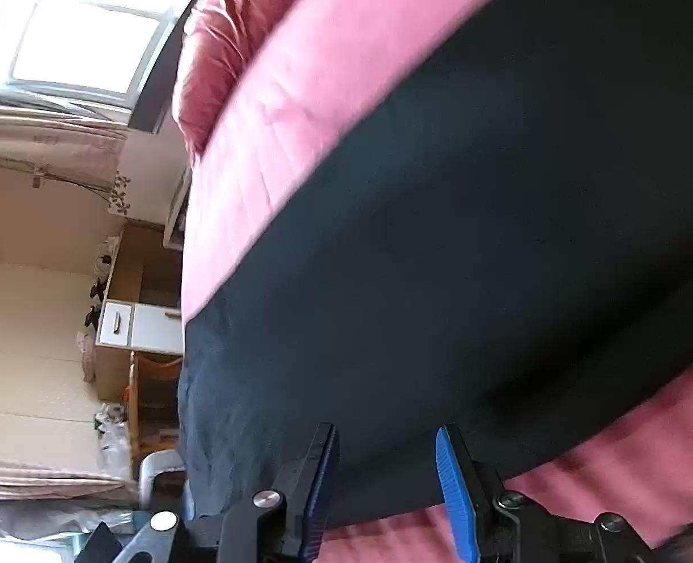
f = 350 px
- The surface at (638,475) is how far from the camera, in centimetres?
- 8.7 cm
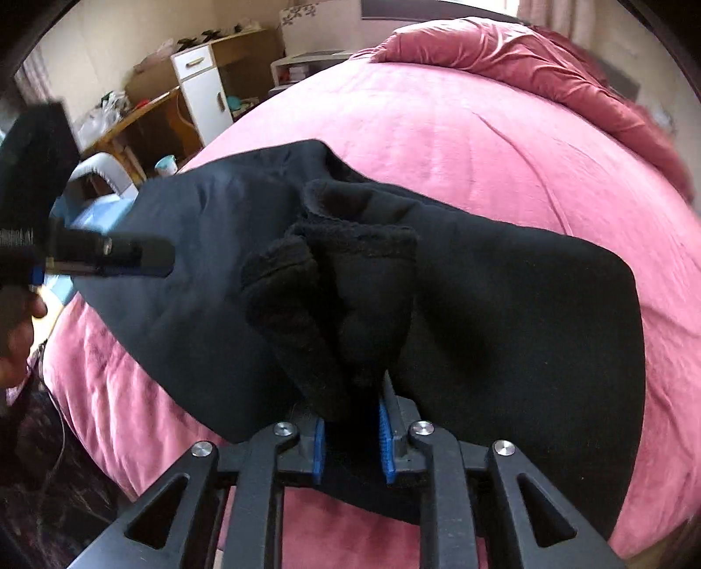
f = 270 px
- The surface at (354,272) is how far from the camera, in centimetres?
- 7.9 cm
